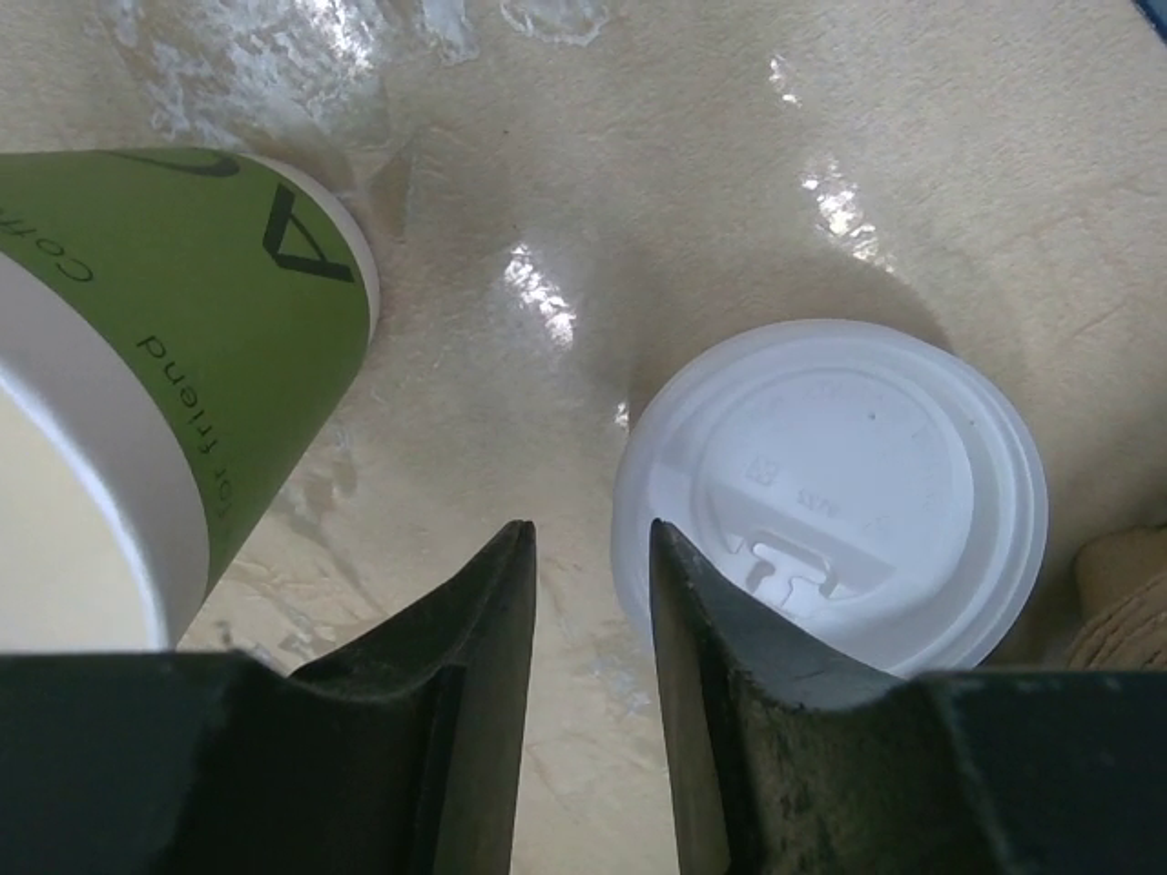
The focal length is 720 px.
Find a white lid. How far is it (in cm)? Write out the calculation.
Position in the image: (852, 474)
Edge pixels: (623, 462), (1045, 522)
Size in the image = sqrt((1045 - 623)^2 + (522 - 462)^2) = 426 px
Real size: about 10.0 cm
Depth = focal length * real size / size in the image = 720 * 10.0 / 426 = 16.9 cm
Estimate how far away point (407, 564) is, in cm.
22.3
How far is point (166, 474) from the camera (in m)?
0.088
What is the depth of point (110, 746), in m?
0.031
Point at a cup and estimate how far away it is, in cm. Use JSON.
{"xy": [192, 305], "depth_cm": 10.3}
